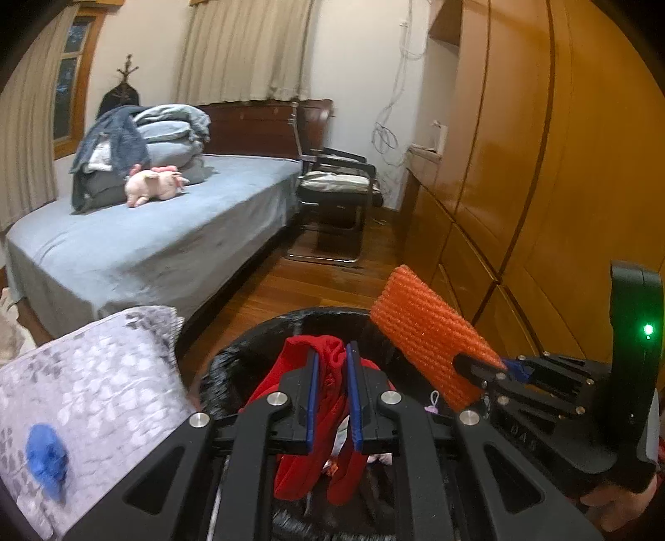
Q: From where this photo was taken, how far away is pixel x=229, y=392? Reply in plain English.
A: That's 0.23 m.
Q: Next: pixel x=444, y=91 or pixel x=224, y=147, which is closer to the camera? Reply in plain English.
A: Pretty sure it's pixel x=444, y=91.
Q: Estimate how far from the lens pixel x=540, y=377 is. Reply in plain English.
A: Pixel x=540, y=377 sits about 0.13 m away.
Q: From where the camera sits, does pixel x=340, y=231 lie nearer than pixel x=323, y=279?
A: no
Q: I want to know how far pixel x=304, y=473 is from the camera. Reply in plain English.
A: Approximately 0.10 m.
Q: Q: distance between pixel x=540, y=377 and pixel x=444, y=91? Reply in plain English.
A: Just about 2.13 m.
